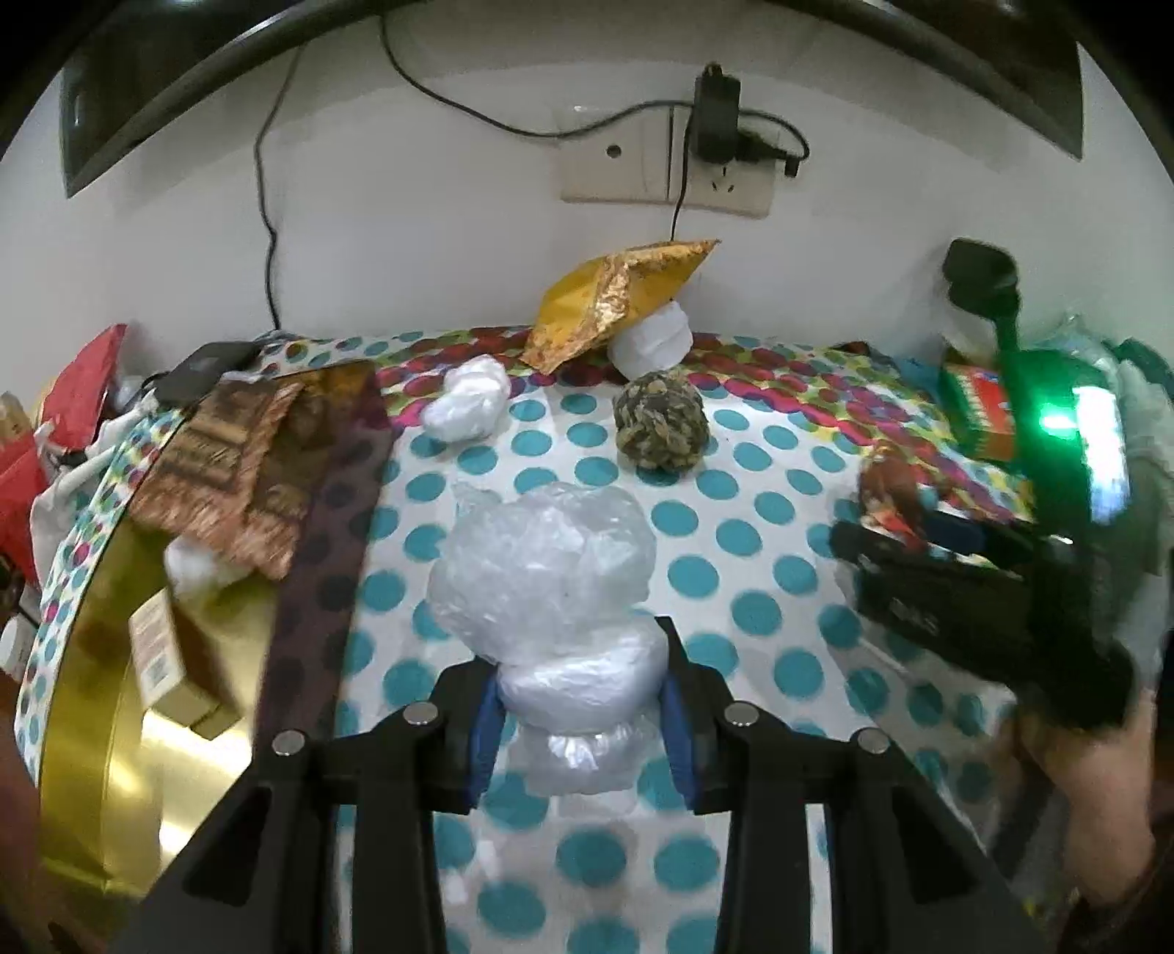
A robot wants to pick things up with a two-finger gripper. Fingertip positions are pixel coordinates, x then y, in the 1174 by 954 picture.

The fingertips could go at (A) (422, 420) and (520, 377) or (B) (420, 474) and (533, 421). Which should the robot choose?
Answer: A

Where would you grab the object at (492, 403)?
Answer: [[420, 434], [521, 418]]

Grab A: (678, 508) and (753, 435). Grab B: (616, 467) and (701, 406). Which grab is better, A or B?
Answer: B

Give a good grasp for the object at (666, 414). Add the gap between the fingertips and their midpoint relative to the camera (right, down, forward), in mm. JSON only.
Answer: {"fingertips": [[592, 431], [730, 435]], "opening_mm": 78, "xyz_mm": [46, -41, 243]}

